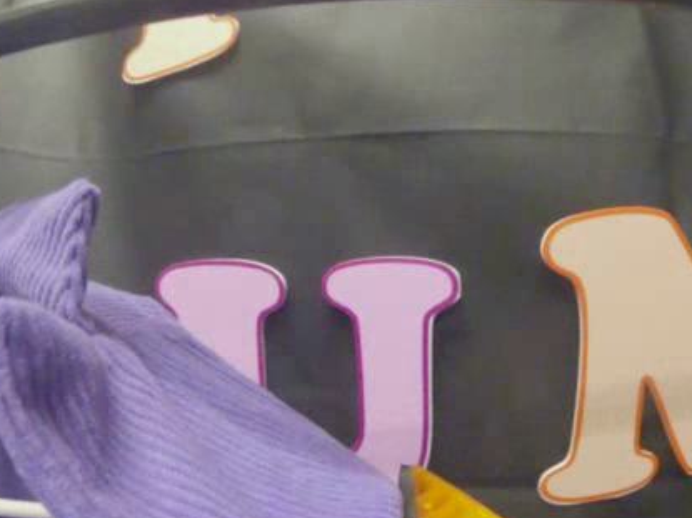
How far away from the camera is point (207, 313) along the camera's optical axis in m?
0.513

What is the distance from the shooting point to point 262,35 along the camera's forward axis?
0.550 meters

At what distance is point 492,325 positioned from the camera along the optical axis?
0.445m

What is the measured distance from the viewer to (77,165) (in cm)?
58.8

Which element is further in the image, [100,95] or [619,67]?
[100,95]

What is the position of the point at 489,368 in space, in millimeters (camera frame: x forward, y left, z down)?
(442, -124, 109)

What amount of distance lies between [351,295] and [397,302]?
0.141ft

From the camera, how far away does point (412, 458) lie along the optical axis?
0.453 m

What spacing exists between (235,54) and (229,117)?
0.303 ft

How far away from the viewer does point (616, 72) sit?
17.82 inches

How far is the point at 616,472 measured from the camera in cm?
39.8

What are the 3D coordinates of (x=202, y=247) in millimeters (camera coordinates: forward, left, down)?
(526, 146, -13)

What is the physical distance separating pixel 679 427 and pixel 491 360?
0.193 metres

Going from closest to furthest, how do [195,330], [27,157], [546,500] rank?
[546,500] → [195,330] → [27,157]

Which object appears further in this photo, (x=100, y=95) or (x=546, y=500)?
(x=100, y=95)

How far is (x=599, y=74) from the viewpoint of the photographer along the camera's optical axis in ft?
1.496

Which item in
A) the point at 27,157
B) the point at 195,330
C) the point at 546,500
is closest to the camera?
the point at 546,500

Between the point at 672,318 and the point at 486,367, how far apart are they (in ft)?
0.561

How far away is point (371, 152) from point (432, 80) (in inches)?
4.10

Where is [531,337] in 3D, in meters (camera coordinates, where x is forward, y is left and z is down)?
(0.436, -0.159, 0.078)

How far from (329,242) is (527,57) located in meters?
0.289

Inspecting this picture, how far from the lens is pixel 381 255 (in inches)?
18.86

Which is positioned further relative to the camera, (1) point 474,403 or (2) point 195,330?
(2) point 195,330
